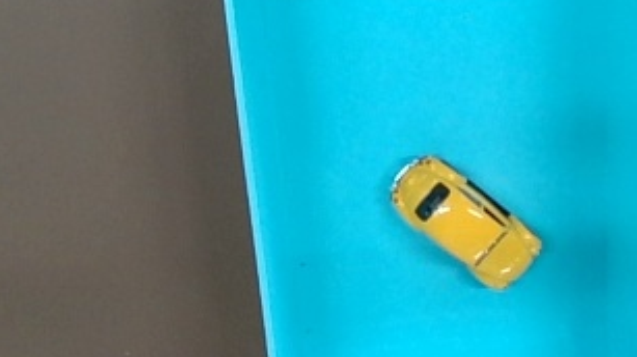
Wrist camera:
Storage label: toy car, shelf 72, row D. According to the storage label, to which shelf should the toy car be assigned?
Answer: The toy car should be assigned to shelf 72.
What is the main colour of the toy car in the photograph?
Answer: Yellow
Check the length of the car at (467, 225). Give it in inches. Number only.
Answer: 4.2
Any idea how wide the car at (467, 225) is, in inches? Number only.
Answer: 1.7
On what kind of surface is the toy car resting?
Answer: A smooth, bright blue surface
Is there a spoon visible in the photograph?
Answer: No, there is no spoon visible in the photograph.
